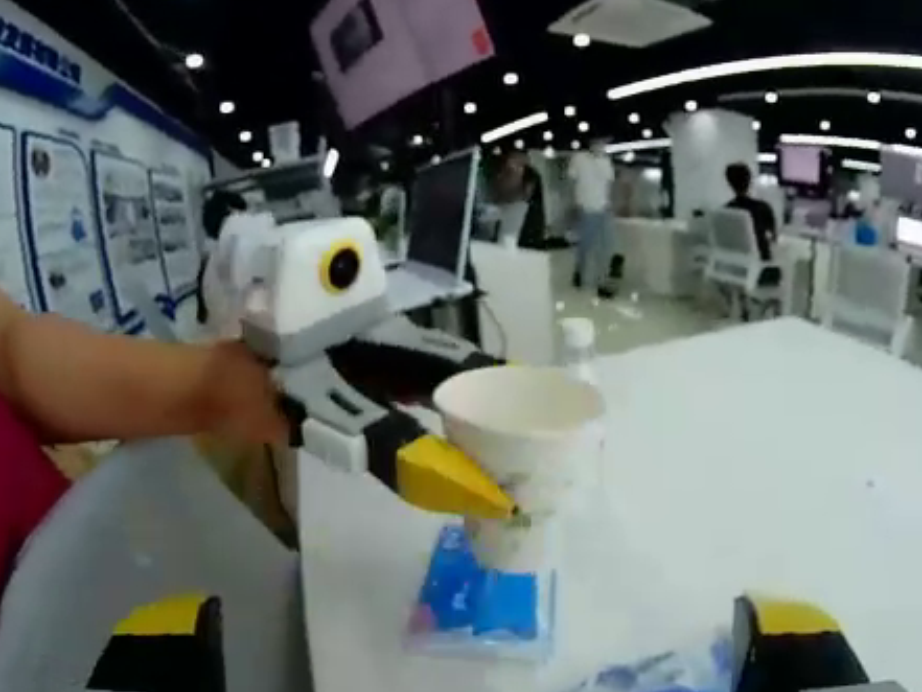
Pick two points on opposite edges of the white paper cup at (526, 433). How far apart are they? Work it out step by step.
Physical size ≈ 8.2 cm
Edge pixels: (510, 367), (553, 537)
Apparent size = √((553 − 510)² + (537 − 367)²) = 175 px
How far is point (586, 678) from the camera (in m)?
0.256
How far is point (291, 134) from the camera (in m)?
3.653
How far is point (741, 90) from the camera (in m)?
3.582
